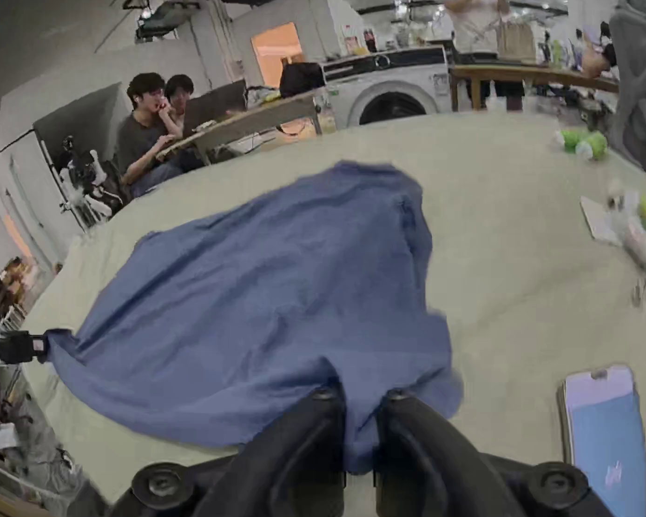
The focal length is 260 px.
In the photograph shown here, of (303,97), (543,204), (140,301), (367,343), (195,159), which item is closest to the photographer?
(367,343)

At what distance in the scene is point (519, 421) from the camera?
122 millimetres

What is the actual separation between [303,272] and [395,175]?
223 millimetres

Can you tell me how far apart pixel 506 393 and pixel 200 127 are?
148.4cm

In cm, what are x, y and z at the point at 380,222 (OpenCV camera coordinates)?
(6.6, -4.2, 29.6)

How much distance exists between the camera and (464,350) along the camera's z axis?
0.179m

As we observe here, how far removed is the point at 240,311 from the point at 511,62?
4.803 feet

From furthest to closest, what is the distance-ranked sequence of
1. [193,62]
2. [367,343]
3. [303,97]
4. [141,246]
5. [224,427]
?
[193,62], [303,97], [141,246], [367,343], [224,427]

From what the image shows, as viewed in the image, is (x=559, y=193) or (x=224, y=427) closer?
(x=224, y=427)

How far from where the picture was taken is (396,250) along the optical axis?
267 mm

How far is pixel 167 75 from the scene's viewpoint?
4.018 m

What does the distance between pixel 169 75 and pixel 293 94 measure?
5235 mm

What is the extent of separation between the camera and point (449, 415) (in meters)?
0.146

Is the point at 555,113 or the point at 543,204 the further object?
the point at 555,113

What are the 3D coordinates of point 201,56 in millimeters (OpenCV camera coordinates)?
(-2895, -4490, 4460)

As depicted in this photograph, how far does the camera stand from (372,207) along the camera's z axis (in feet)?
1.085

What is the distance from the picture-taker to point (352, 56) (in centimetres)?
108.6

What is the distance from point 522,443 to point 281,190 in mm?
458

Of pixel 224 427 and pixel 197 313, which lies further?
pixel 197 313

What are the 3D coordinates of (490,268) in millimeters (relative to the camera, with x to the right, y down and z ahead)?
(168, 9, 230)

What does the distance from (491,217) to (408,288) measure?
16.3 centimetres

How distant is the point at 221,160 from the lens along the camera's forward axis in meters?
1.639

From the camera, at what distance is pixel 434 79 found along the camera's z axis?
3.136ft
